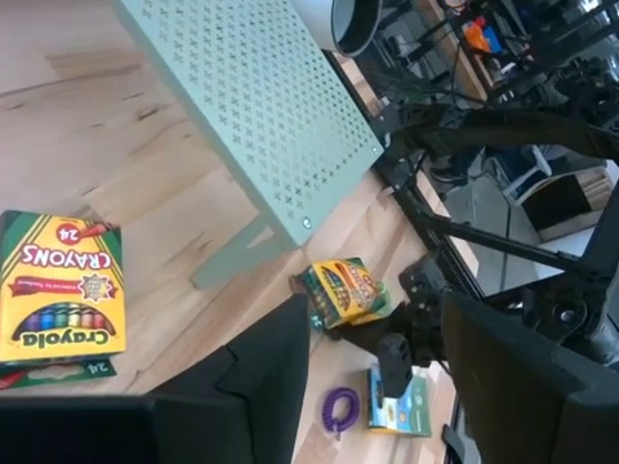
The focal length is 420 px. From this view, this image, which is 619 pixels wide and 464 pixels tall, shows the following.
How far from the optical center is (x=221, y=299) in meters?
0.406

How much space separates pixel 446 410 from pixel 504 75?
211.2 cm

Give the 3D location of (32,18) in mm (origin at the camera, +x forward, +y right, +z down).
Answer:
(378, -237, -183)

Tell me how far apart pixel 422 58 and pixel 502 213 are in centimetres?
178.1

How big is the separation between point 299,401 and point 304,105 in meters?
0.331

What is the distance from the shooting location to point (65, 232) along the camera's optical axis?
30.1 centimetres

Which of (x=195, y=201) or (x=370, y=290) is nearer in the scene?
(x=195, y=201)

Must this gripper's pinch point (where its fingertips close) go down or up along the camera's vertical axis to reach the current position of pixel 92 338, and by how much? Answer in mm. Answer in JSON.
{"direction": "down", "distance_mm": 51}

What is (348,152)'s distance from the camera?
410 mm

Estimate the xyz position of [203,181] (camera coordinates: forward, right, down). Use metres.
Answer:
(0.447, -0.110, -0.053)

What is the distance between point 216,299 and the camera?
1.317 ft

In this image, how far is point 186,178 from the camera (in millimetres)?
433

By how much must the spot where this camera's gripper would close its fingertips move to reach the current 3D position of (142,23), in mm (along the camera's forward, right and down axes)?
(167, -125, -153)

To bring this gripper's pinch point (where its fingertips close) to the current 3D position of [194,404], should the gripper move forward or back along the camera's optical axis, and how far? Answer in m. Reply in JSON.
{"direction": "back", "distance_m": 0.067}

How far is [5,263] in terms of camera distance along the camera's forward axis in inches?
10.65

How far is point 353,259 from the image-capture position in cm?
54.2

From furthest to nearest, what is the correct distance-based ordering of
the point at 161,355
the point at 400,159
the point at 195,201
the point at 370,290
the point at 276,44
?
the point at 400,159, the point at 370,290, the point at 195,201, the point at 276,44, the point at 161,355

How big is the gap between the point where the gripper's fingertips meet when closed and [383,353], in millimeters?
307

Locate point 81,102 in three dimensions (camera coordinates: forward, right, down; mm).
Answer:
(381, -198, -113)

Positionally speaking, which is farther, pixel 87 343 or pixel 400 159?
pixel 400 159

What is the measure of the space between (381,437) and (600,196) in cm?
464.4

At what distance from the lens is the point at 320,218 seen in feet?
1.101

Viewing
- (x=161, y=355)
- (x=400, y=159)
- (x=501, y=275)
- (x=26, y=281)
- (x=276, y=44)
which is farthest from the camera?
(x=501, y=275)

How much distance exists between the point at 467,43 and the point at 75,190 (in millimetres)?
2033

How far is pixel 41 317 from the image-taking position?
0.272m

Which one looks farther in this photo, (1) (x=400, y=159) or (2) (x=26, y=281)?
(1) (x=400, y=159)

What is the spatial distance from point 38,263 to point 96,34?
255mm
